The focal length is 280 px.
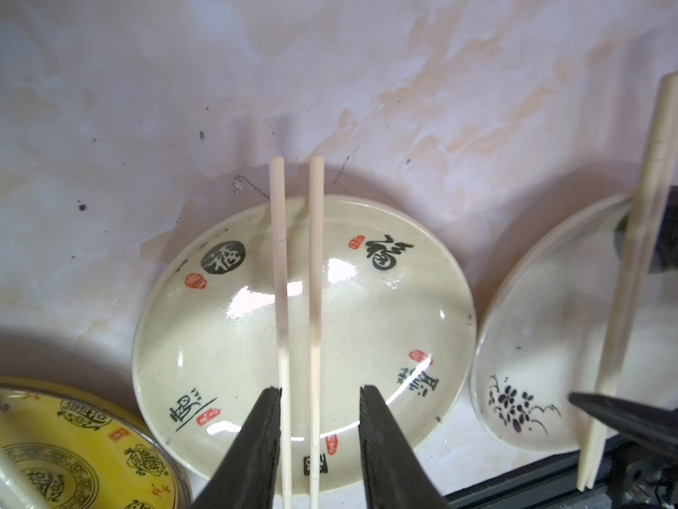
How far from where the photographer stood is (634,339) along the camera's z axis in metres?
0.188

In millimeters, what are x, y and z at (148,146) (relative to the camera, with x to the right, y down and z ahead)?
(-70, -38, 98)

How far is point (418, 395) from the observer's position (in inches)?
6.34

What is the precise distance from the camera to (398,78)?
0.110m

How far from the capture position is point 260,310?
0.128 m

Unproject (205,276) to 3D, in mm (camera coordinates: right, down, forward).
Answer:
(-54, 8, 110)

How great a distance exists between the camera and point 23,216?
0.318ft

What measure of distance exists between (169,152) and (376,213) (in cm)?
8.1

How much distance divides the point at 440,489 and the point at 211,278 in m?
0.218

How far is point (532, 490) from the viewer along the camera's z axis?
0.233m

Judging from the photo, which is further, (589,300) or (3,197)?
(589,300)

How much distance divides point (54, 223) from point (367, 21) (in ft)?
0.449

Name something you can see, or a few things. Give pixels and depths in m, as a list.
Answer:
- cream plate (369,330): 0.146 m
- white plate (532,352): 0.178 m

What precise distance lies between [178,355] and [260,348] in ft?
0.119

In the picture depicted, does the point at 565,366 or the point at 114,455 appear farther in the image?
the point at 565,366

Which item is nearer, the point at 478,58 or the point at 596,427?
the point at 478,58

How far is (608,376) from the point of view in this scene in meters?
0.166

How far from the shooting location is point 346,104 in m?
0.109
